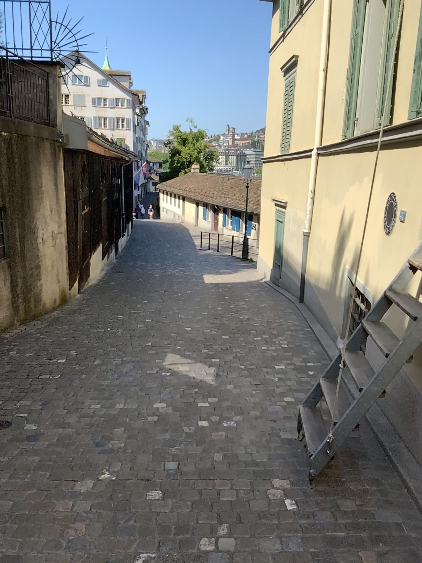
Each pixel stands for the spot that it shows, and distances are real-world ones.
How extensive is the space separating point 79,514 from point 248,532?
0.84 metres

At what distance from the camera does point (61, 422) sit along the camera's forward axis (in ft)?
11.3

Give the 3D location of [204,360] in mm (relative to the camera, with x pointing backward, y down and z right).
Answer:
(-4949, 853, -79)

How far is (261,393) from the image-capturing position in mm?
4020

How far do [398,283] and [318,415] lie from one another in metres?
1.01

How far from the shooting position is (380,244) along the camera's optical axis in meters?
3.89

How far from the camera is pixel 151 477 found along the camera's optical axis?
2.69 meters

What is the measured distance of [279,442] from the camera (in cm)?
313

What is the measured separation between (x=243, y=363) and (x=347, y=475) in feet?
7.28

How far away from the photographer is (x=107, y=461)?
2.86 m

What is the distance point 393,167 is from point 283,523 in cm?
287

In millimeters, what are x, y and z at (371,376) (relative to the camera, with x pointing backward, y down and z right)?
(-2480, 509, 844)

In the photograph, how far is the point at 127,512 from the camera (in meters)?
2.36

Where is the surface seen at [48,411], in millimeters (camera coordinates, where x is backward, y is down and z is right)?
(-3645, 1021, -1271)

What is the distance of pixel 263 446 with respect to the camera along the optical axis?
3.08m

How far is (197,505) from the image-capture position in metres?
2.42

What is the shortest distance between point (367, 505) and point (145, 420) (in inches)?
66.0

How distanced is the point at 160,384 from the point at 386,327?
6.68 ft
